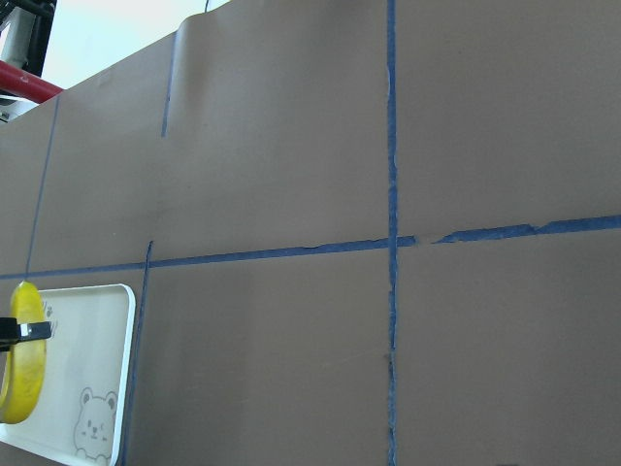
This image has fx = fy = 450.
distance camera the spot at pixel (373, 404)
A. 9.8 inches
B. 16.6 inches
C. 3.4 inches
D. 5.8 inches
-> B.
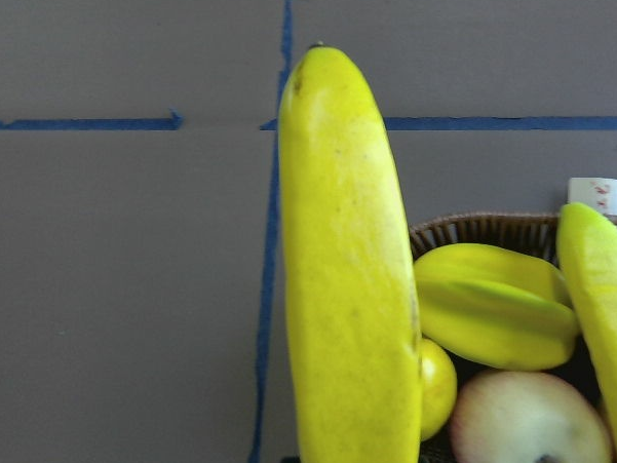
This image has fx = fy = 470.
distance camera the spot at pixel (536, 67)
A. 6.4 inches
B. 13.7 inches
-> B.
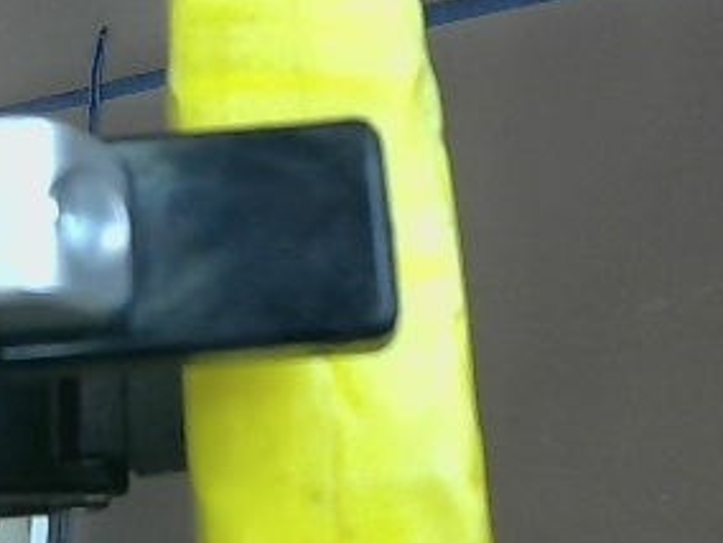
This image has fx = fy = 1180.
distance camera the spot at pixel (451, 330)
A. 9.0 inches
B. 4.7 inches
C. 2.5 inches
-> B.
